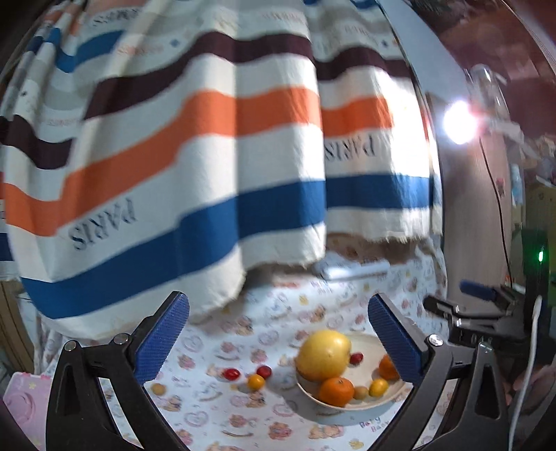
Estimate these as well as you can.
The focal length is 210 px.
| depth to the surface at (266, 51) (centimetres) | 24.4 |
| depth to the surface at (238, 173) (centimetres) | 28.0 |
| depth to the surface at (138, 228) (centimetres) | 24.3 |
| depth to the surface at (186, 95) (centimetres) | 21.7 |
